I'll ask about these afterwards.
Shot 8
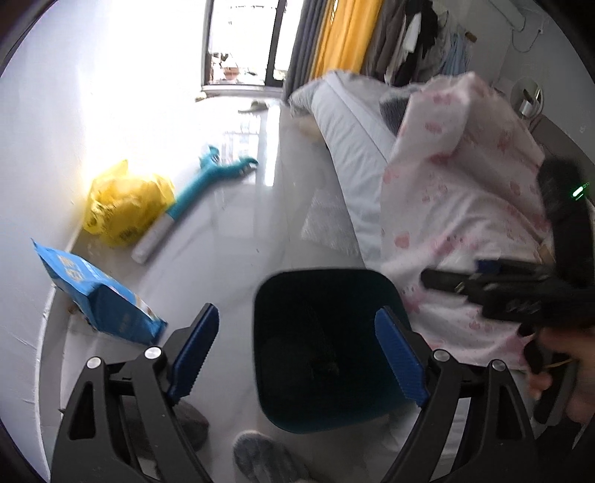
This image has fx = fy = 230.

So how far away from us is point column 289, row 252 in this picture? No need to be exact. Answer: 702 mm
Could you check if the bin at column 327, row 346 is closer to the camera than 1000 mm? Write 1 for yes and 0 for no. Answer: 1
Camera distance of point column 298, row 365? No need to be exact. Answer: 473 mm
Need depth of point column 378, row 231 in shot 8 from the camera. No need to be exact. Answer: 438 mm
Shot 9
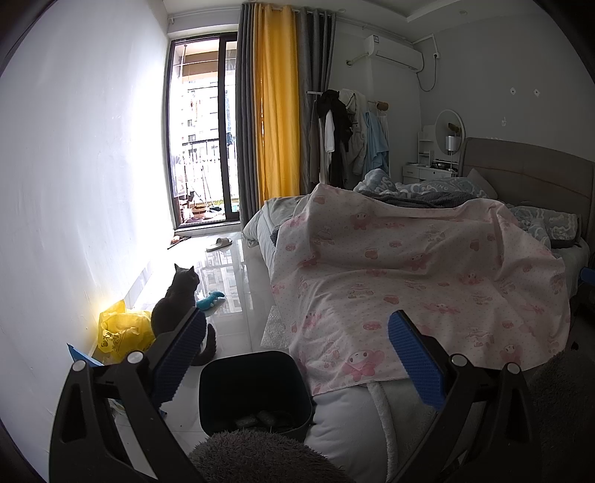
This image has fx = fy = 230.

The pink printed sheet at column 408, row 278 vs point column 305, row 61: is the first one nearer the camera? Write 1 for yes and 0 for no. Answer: 1
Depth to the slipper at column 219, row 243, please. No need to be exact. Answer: 1931 mm
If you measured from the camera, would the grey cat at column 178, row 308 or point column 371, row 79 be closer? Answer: the grey cat at column 178, row 308
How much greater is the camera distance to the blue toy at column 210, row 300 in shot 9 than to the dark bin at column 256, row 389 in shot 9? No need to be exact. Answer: 598 mm
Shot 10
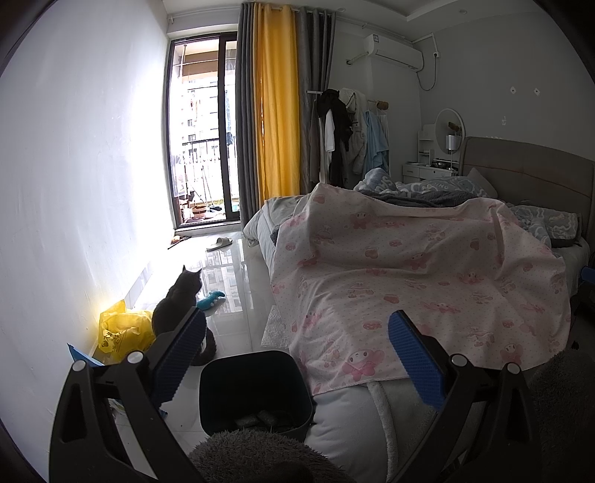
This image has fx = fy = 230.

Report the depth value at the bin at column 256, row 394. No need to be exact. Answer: 526 mm
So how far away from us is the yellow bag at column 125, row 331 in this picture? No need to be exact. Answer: 675 mm
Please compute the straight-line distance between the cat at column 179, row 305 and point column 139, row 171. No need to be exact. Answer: 1212 mm
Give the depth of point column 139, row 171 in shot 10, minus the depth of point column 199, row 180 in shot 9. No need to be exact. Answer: -1361 mm
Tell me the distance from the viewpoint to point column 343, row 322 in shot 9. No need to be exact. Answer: 366 mm
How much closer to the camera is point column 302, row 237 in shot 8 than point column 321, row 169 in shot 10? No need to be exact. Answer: 1264 mm
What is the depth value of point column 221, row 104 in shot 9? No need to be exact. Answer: 1953 mm
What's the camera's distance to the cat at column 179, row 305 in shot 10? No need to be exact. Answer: 752 mm
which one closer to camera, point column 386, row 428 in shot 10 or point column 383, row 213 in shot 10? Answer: point column 386, row 428 in shot 10
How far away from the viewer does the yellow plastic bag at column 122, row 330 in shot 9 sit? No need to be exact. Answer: 699 mm
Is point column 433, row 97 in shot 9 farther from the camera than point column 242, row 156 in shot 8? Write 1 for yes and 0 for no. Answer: 1
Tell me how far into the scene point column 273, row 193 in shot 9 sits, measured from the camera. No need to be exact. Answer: 2118 mm
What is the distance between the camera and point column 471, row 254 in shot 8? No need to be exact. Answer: 236 mm
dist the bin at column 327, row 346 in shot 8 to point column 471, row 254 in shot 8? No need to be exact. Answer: 384 mm
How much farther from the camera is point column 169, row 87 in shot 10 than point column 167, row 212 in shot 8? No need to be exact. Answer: 1006 mm
